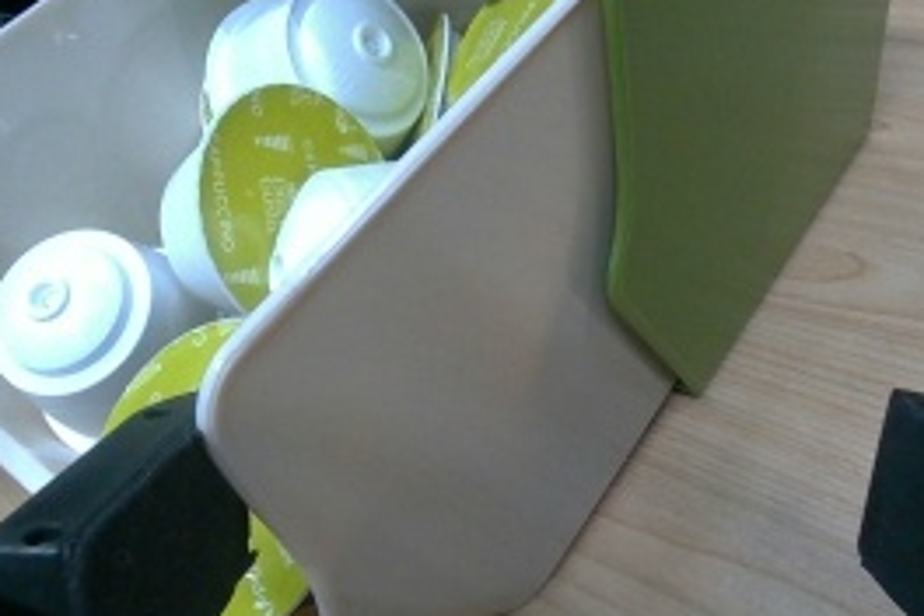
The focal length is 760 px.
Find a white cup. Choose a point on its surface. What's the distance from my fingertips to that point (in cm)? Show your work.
Where the fingertips would meet: at (538, 439), depth ≈ 11.2 cm
White cup: at (327, 36), depth ≈ 17.2 cm
Forward = object depth - fingertip depth = 17.2 - 11.2 = 6.0 cm
Right of the fingertips ≈ -4.3 cm
Down from the fingertips ≈ -8.8 cm
Straight-line distance = √(forward² + right² + down²) = √(6.0² + (-4.3)² + (-8.8)²) = 11.5 cm
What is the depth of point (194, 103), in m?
0.196
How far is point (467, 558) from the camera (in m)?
0.141
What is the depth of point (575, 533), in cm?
18.0
